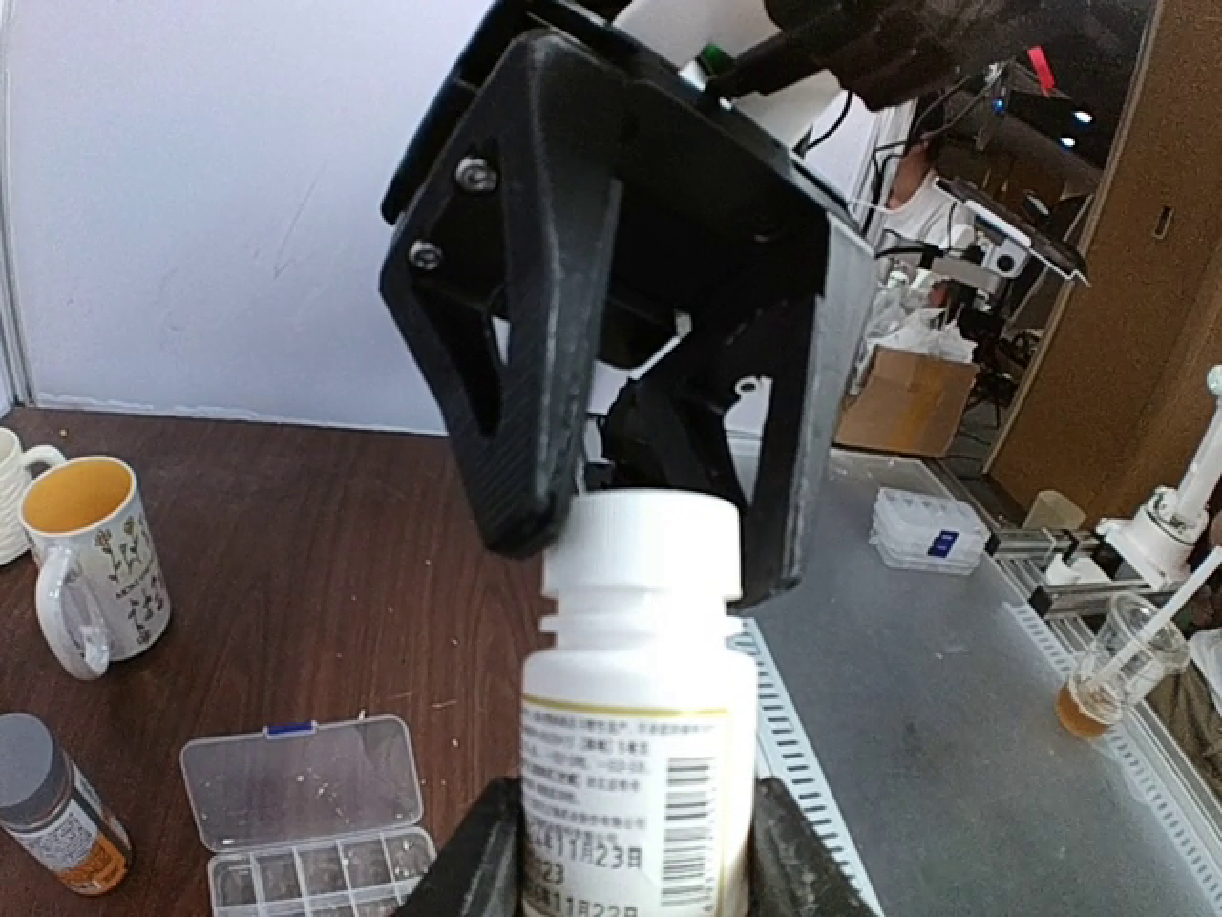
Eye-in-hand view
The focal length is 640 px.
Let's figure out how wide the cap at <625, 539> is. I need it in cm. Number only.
1.3

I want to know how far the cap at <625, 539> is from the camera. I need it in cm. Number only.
8.1

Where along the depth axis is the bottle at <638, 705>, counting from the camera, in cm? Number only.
7.3

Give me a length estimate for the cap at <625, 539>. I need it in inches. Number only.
1.0

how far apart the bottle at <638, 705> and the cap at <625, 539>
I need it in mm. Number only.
21

